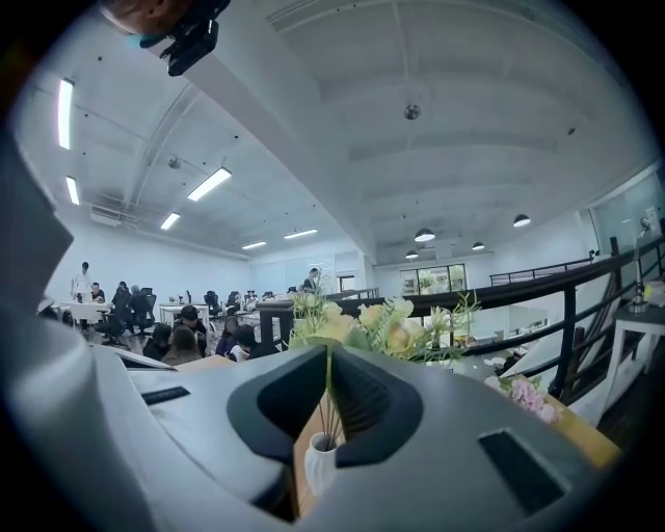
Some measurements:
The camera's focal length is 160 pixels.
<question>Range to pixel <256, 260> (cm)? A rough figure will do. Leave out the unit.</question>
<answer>640</answer>
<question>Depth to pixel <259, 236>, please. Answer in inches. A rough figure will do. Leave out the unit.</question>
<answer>247</answer>
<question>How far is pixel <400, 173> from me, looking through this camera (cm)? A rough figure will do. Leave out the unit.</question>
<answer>329</answer>
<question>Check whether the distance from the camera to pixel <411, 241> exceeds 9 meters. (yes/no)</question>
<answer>no</answer>
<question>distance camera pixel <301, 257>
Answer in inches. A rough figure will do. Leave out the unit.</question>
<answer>233</answer>
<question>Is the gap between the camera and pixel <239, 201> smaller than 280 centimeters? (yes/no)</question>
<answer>no</answer>
